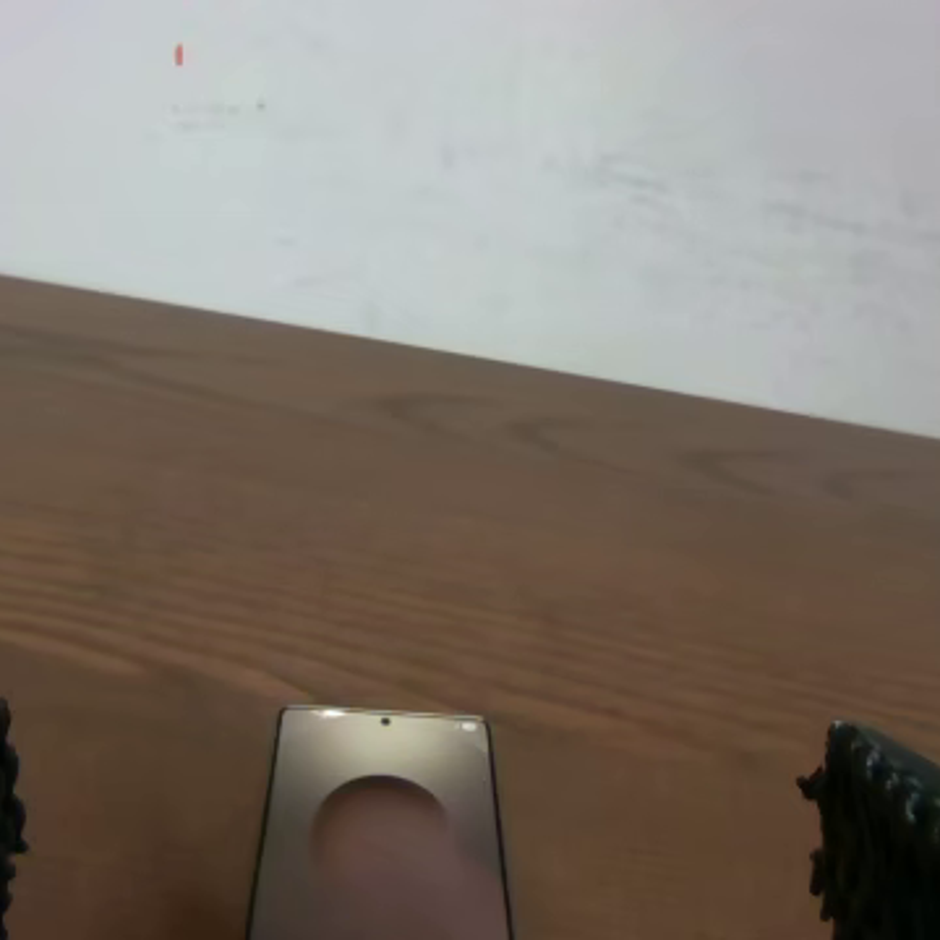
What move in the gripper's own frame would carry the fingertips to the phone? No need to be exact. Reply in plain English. To land the fingertips on the phone, translate the gripper 19mm left, 157mm down and 112mm forward.
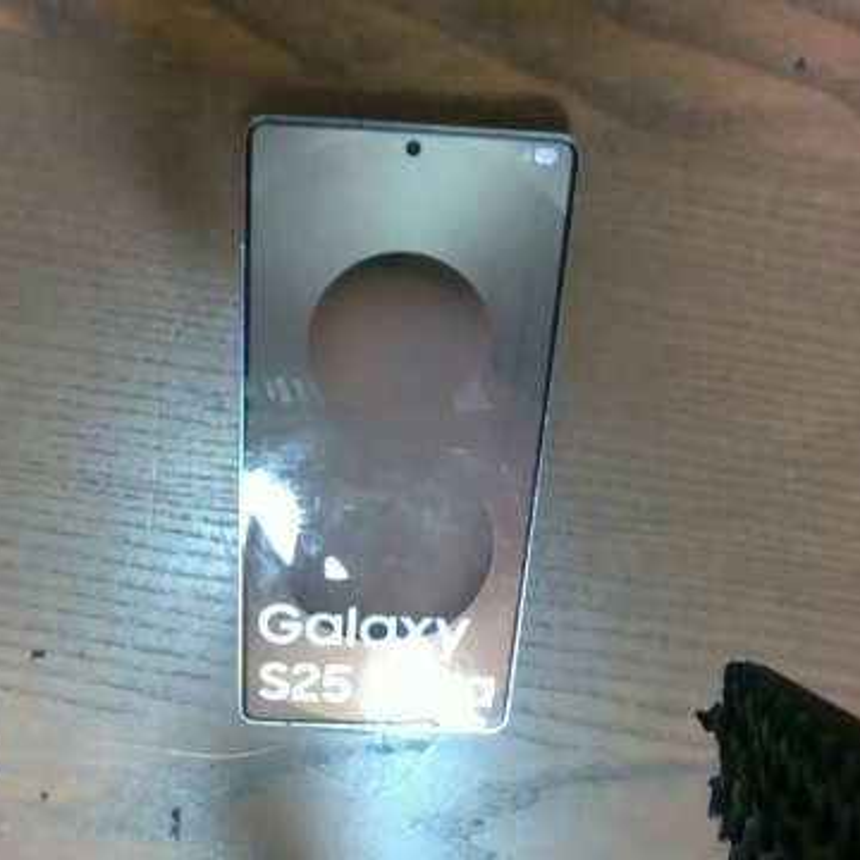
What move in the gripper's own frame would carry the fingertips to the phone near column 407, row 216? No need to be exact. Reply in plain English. To land the fingertips on the phone, translate the gripper 9mm right, 37mm up and 114mm forward.
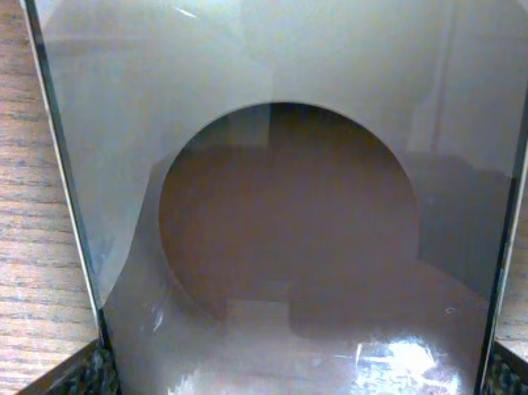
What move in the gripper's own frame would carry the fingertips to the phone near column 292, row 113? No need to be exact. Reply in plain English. To land the fingertips on the phone, translate the gripper 2mm left, 56mm up and 1mm forward.
